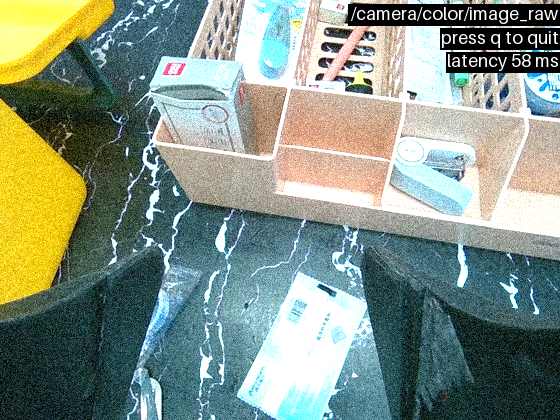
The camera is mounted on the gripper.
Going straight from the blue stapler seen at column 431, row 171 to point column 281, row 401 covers 19.7 centimeters.
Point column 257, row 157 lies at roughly 22.1 centimeters from the camera.
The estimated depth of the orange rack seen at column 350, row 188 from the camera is 29.1 centimeters.
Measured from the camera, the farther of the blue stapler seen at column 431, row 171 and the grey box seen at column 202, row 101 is the blue stapler.
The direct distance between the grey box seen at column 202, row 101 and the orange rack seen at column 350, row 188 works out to 14.1 centimeters.
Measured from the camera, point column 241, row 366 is 25.2 centimeters away.
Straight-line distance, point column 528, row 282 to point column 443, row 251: 6.8 centimeters.
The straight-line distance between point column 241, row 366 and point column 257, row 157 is 15.1 centimeters.
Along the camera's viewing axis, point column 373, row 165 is 25.5 centimeters out.
